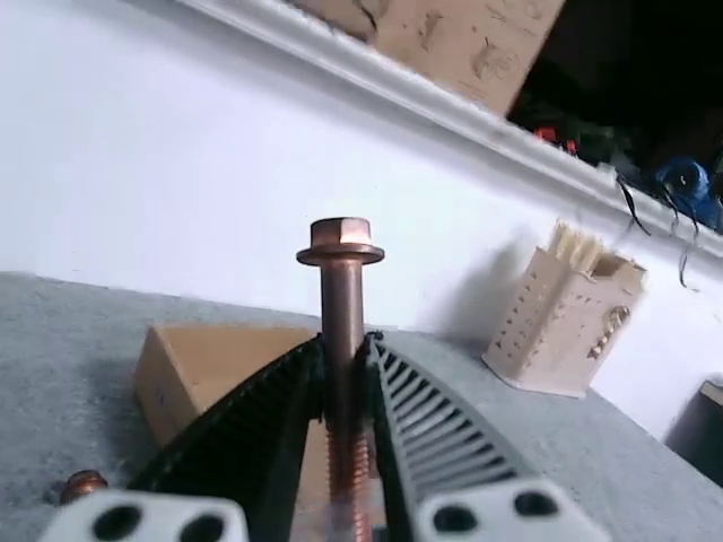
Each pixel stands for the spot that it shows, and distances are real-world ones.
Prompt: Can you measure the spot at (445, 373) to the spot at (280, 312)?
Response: about 20.2cm

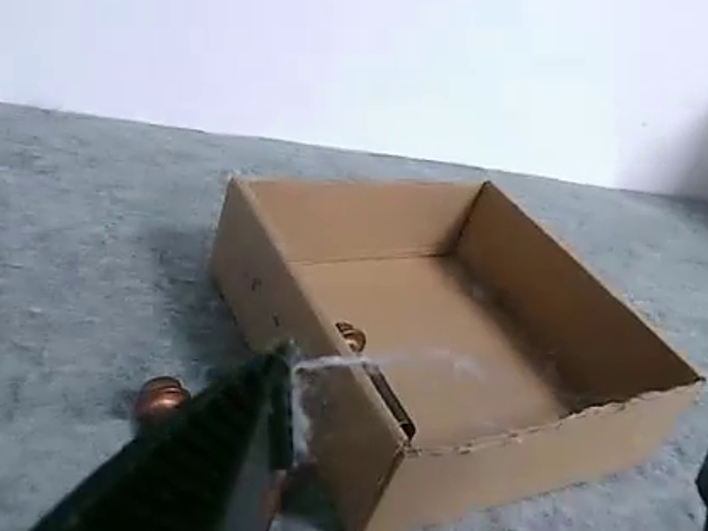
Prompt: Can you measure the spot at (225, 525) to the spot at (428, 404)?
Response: about 24.3cm

